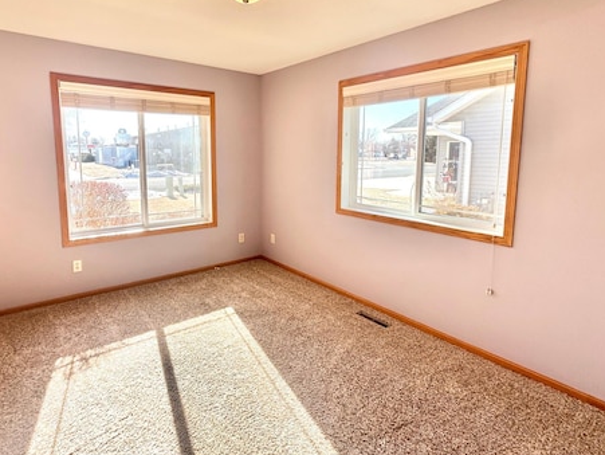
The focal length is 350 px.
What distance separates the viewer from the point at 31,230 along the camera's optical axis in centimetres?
296

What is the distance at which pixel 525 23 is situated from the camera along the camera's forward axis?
2056 mm

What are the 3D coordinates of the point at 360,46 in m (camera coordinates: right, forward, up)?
(0.50, 2.98, 1.59)

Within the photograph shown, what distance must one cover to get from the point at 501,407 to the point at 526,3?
7.59 feet

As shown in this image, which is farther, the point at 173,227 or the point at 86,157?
the point at 173,227

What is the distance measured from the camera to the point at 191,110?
12.0 feet

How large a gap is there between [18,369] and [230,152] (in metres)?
2.69

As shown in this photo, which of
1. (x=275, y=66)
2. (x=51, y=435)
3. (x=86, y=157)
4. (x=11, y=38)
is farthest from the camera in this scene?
(x=275, y=66)

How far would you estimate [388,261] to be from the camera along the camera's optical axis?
3102mm

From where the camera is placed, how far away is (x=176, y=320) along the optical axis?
9.70 feet

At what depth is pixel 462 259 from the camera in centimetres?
260

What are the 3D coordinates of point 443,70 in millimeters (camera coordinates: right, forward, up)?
(1000, 2472, 1128)

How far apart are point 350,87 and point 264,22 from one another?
3.34ft

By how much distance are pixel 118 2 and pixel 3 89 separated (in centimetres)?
138

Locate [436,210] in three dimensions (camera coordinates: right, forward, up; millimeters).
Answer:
(1037, 2797, 150)

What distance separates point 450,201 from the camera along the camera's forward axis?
106 inches

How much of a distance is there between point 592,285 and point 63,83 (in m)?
4.06

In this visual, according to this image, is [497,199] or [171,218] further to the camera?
[171,218]

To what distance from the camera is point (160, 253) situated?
12.2 ft

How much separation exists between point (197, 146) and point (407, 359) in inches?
116

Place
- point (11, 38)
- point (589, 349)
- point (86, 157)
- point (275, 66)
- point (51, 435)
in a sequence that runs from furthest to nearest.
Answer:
point (275, 66), point (86, 157), point (11, 38), point (589, 349), point (51, 435)

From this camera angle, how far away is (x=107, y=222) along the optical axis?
11.2 feet

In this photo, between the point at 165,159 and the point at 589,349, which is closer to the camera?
the point at 589,349
